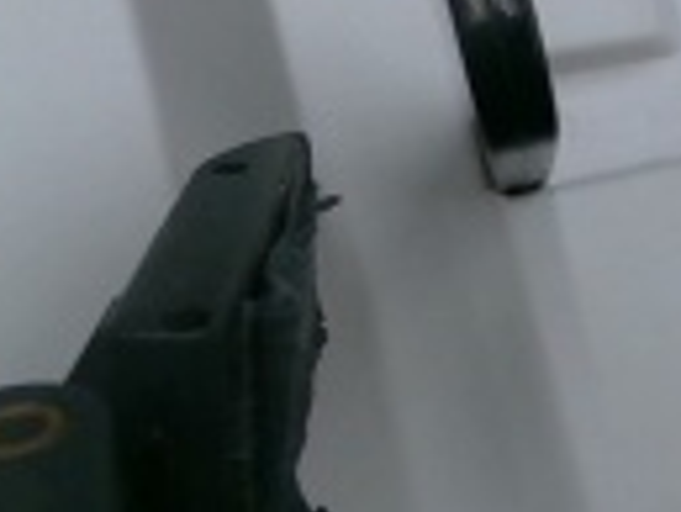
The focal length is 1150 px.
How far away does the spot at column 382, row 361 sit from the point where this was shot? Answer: 12.5 cm
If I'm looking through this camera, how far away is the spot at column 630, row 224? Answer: 13.4 cm
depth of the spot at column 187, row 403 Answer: 7.1 cm
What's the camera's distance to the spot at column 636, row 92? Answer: 14.1 cm
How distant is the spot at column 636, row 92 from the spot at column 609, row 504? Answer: 5.0 cm
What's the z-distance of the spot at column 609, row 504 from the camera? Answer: 12.9 cm
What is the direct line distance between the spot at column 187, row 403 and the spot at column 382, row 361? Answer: 5.6 cm
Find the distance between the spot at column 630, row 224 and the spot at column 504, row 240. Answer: 1.6 cm
